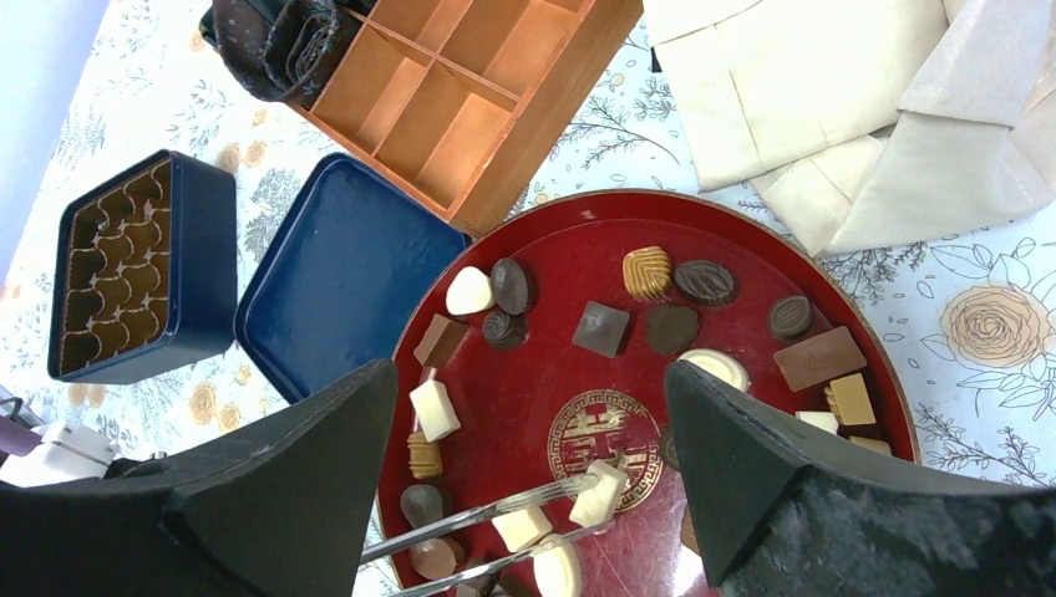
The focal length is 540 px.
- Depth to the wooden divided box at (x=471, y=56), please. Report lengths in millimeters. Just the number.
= 388
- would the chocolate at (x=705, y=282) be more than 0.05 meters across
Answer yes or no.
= No.
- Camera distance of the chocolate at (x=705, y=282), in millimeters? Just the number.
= 292
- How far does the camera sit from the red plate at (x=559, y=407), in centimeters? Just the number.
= 33
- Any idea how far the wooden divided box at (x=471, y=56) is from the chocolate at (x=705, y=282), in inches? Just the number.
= 9
